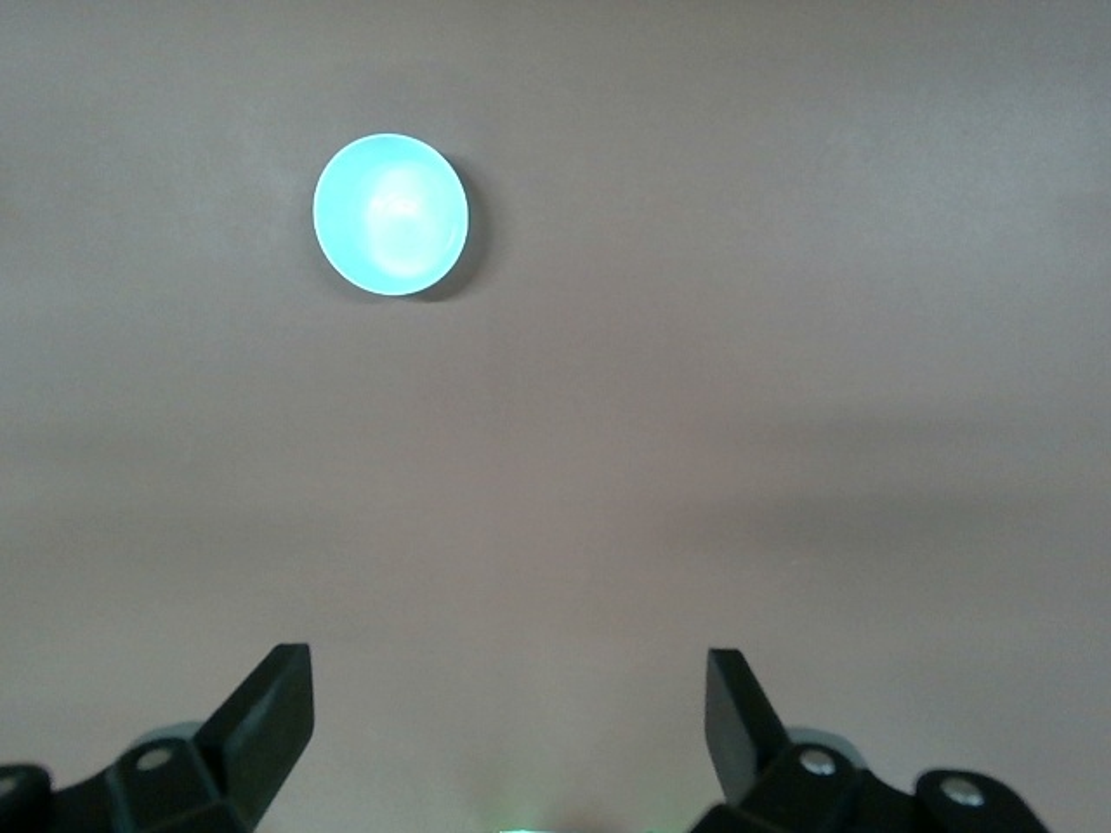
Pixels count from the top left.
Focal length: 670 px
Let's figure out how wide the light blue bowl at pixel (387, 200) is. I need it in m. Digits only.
0.119
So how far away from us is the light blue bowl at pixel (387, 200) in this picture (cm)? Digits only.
54.4
